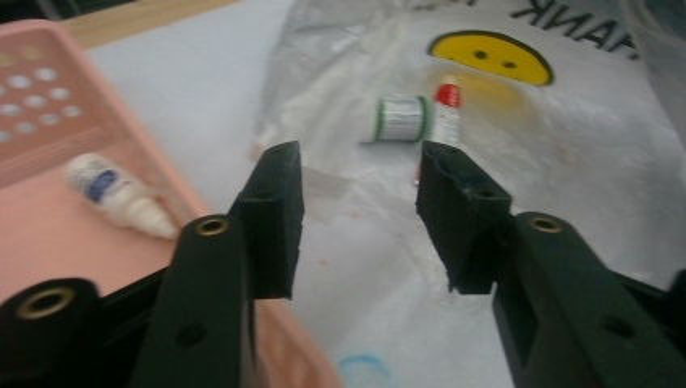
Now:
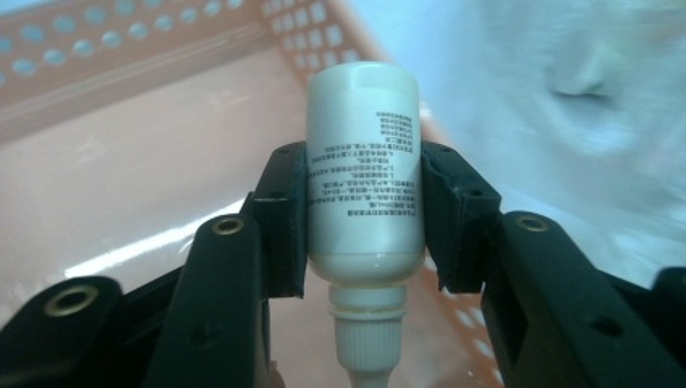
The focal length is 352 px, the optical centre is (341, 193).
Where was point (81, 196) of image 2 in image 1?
out of view
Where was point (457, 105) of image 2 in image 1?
hidden
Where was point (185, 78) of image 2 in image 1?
[26, 179]
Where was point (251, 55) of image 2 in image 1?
[93, 153]
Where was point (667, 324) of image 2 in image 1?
on the gripper
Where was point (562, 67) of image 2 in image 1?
[363, 124]
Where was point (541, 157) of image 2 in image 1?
[348, 195]
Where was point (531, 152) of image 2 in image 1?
[340, 192]
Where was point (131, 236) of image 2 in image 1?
out of view
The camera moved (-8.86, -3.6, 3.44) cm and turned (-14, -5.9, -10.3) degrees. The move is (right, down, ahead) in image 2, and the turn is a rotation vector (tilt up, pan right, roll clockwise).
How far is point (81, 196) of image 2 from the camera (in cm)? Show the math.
Same point in image 1: out of view, so can't triangulate
Depth ≈ 18.6 cm
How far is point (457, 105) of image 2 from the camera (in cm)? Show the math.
Same point in image 1: hidden, so can't triangulate
Depth ≈ 22.7 cm
